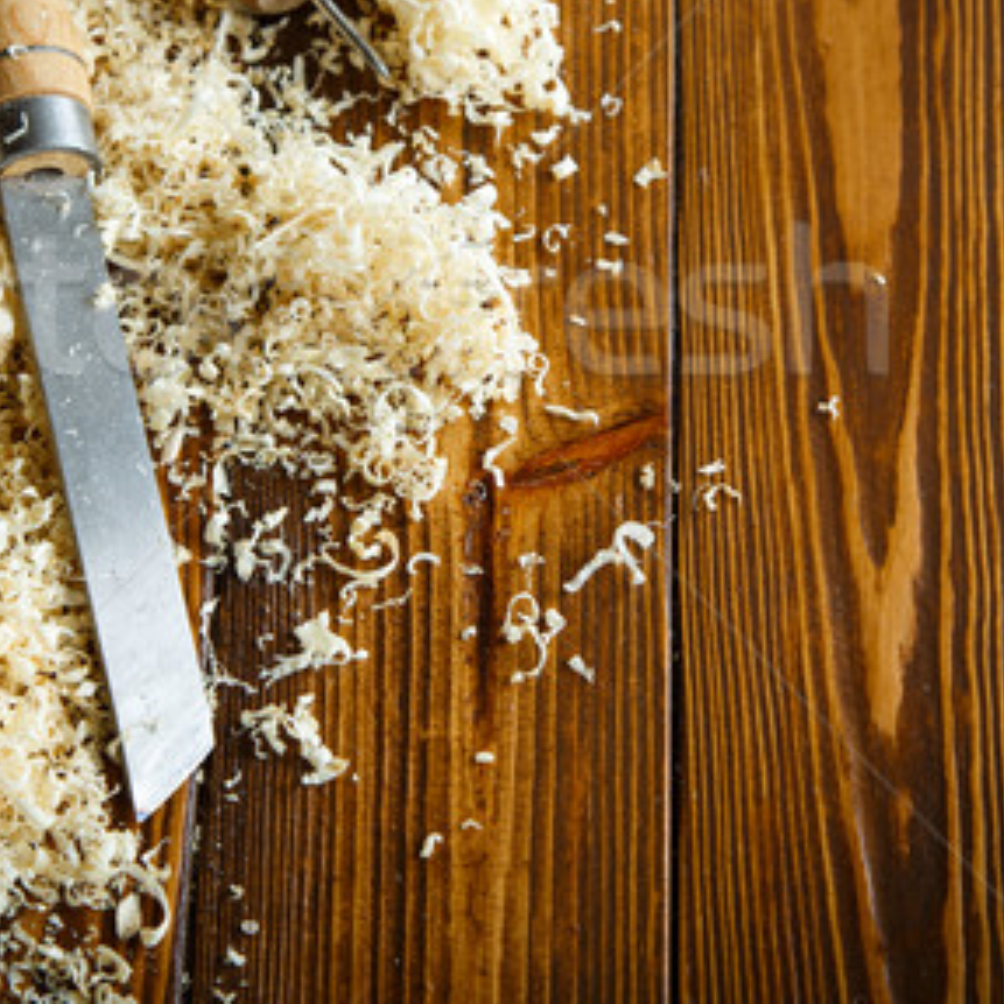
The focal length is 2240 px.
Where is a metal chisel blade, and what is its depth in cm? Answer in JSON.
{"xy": [106, 488], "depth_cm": 48.0}
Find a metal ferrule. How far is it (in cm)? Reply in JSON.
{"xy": [33, 138], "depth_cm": 48.5}
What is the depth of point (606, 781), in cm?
47.8
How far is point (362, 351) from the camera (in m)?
0.500
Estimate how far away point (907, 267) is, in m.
0.524
